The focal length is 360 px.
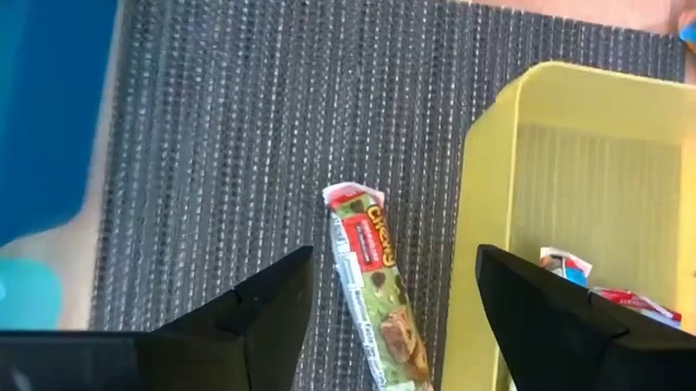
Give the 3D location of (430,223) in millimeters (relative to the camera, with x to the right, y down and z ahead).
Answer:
(49, 17, 212)

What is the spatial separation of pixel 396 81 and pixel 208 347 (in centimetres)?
19.3

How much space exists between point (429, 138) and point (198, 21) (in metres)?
0.15

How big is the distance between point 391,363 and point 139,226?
15.3 centimetres

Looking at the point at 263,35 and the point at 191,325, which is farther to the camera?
the point at 263,35

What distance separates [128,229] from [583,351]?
206mm

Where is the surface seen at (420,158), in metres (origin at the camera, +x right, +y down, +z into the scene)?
(0.043, -0.022, 0.212)

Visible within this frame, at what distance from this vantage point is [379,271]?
182 millimetres

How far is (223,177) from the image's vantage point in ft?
0.65

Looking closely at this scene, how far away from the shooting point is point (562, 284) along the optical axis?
0.07 metres

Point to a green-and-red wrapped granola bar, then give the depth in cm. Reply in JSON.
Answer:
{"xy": [375, 285], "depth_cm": 18.2}

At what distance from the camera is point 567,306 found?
6.5 centimetres

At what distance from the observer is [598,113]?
19.5cm

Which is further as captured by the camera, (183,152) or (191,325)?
(183,152)

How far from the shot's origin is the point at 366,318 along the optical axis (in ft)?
0.60

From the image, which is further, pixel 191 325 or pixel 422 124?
pixel 422 124

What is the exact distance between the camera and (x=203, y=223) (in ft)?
0.64

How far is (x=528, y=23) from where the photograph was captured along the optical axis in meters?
0.23
